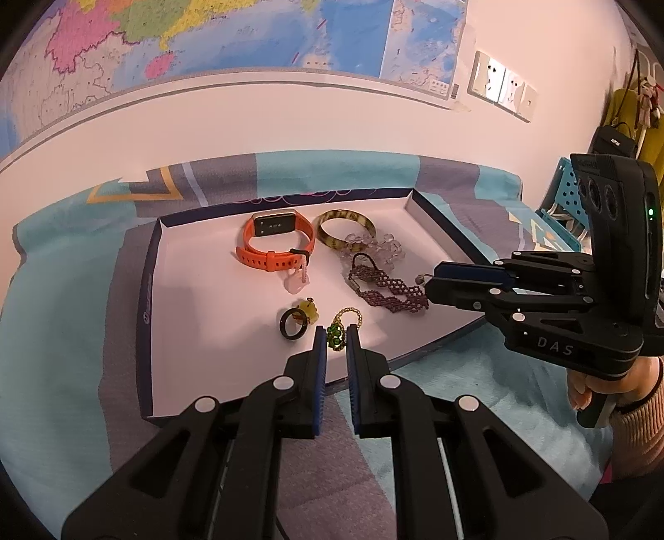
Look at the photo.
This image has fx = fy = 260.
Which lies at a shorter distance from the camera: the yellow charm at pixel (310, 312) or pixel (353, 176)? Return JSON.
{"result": "yellow charm at pixel (310, 312)"}
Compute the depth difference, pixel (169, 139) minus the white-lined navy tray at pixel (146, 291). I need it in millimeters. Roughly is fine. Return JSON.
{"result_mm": 83}
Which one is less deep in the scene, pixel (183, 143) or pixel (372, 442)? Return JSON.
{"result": "pixel (372, 442)"}
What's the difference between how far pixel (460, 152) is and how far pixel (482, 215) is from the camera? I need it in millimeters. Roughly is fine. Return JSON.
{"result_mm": 54}
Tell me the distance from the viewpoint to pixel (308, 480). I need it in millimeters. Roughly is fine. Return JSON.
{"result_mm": 107}
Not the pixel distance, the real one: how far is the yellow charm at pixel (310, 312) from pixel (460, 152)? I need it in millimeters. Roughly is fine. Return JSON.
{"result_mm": 424}
